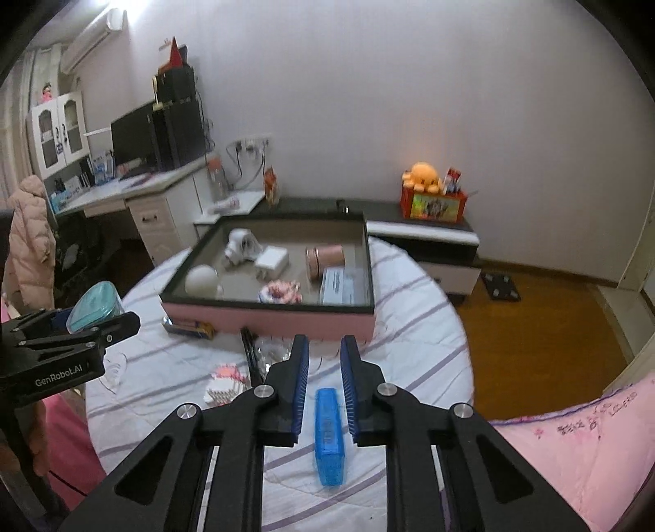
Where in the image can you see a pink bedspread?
(572, 450)

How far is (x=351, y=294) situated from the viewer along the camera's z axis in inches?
12.26

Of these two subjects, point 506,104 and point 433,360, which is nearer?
point 433,360

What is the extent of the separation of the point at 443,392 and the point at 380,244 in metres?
0.294

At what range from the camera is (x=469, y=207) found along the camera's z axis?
4.270 feet

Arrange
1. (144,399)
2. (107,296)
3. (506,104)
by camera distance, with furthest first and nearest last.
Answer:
(506,104) > (144,399) > (107,296)

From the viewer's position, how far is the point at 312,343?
0.977 ft

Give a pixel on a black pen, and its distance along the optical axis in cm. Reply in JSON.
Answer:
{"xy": [250, 356], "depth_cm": 27.1}

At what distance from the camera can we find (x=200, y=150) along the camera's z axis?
1190 mm

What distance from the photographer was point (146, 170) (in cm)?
116.8

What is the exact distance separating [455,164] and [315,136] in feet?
2.597

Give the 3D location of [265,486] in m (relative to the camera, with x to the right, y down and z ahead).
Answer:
(-0.052, 0.186, 0.168)

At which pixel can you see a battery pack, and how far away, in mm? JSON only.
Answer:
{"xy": [191, 327], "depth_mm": 299}

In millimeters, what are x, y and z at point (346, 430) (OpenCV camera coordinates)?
(23, 144, 213)

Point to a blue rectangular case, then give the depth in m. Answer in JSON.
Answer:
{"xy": [329, 433], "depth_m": 0.190}

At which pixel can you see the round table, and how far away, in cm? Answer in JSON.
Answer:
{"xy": [409, 336], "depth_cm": 29.7}

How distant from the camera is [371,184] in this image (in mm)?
1334

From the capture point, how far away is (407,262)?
413 millimetres

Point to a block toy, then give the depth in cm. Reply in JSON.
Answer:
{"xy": [224, 384], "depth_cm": 23.1}

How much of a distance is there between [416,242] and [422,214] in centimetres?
17.5

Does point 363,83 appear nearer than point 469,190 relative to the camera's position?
Yes

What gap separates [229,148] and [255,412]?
1562 mm

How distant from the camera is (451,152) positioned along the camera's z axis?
112.1cm
